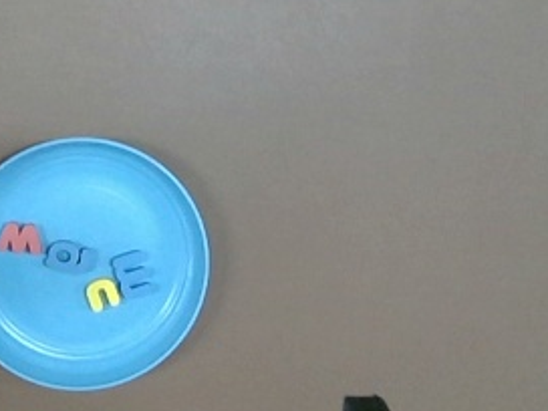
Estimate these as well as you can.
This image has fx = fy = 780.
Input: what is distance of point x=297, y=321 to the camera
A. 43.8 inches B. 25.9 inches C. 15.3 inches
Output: B. 25.9 inches
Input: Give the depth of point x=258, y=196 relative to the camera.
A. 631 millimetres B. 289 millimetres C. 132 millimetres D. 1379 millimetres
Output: A. 631 millimetres
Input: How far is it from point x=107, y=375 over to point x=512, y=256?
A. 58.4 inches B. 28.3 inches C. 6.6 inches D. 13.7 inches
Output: D. 13.7 inches
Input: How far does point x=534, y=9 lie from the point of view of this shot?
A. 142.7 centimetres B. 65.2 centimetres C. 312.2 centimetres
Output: B. 65.2 centimetres
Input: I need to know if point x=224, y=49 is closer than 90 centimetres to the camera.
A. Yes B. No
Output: A. Yes
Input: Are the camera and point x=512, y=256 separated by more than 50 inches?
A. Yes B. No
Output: B. No
